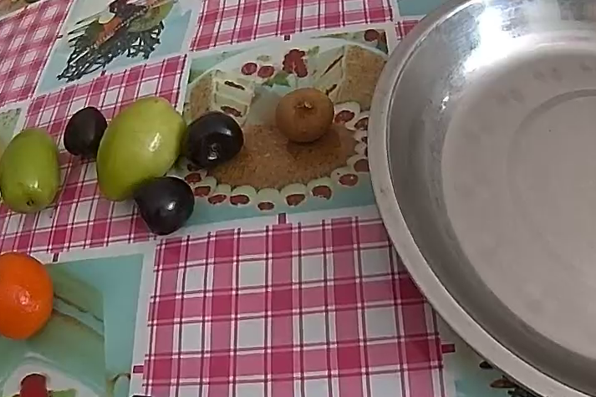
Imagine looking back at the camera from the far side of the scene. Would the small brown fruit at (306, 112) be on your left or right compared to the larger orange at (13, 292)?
Left.
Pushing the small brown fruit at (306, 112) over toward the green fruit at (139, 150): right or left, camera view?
Left.
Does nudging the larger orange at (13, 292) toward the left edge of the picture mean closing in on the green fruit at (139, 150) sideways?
No.
